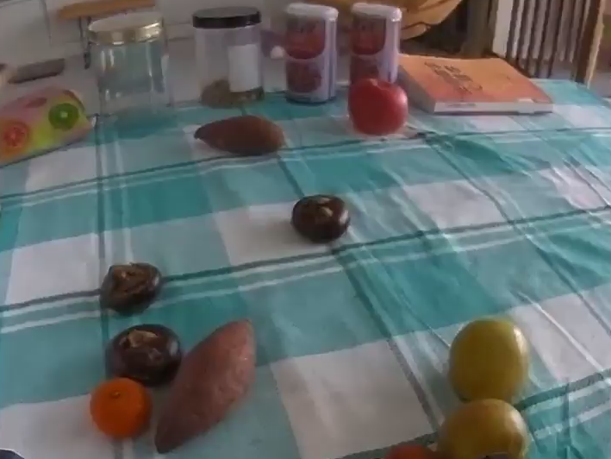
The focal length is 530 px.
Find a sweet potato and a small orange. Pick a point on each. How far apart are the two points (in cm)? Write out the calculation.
Sweet potato: pixel (215, 374), depth ≈ 28.1 cm
Small orange: pixel (120, 405), depth ≈ 27.9 cm
Gap in the image plane ≈ 5.5 cm
Depth gap = 28.1 − 27.9 = 0.2 cm
Distance = √(gap in the image plane² + depth gap²) = √(5.5² + 0.2²) = 5.5 cm
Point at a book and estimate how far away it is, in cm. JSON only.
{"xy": [445, 85], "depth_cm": 61.2}
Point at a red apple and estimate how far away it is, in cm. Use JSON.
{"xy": [378, 105], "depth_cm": 52.8}
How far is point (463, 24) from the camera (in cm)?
222.4
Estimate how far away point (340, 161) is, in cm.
51.0
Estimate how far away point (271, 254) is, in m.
0.404
